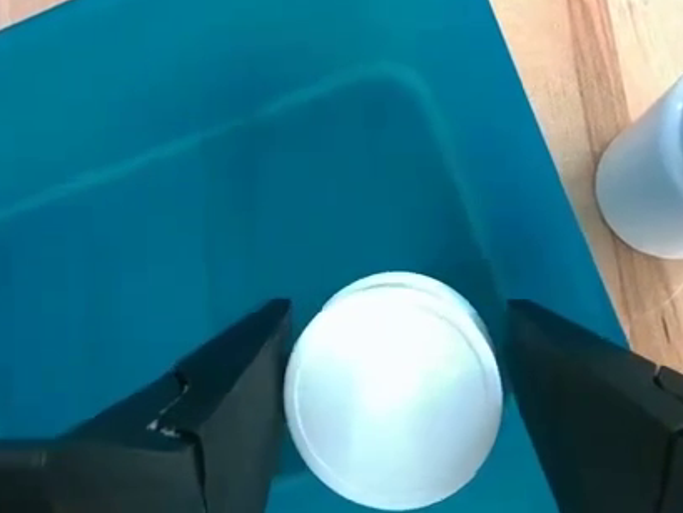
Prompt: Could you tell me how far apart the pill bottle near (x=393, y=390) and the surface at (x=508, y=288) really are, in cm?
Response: 7.6

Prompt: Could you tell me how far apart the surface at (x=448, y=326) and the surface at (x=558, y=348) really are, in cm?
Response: 1.7

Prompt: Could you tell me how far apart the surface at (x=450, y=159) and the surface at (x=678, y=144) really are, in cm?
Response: 6.9

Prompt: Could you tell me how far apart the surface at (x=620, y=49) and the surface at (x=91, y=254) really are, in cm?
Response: 17.7

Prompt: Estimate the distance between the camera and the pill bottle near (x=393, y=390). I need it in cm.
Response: 9.0

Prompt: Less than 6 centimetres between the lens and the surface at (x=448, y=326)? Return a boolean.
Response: false

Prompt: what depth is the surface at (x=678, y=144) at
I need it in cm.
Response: 10.0

